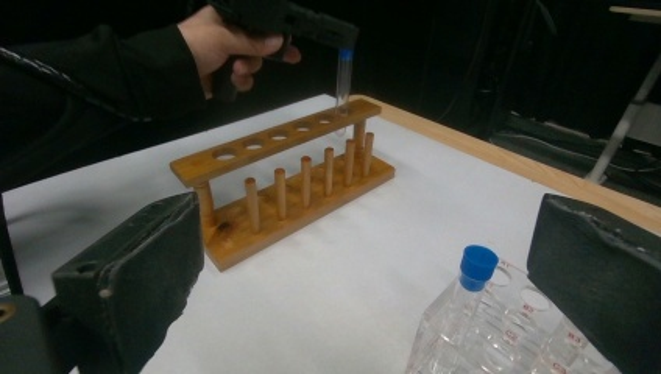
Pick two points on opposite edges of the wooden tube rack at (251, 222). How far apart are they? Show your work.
Actual size ≈ 10.3 cm
Edge pixels: (271, 128), (310, 221)
Size in the image = sqrt((310 - 271)^2 + (221 - 128)^2) = 101 px
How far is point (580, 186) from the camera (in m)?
0.46
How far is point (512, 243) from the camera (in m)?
0.34
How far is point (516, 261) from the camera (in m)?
0.32
